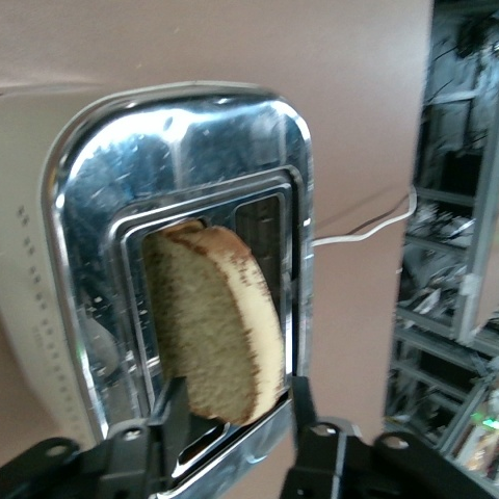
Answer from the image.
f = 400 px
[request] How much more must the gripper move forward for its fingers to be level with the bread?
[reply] Approximately 1.1 cm.
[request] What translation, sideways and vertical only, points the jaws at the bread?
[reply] Left by 1.0 cm, then up by 2.4 cm.
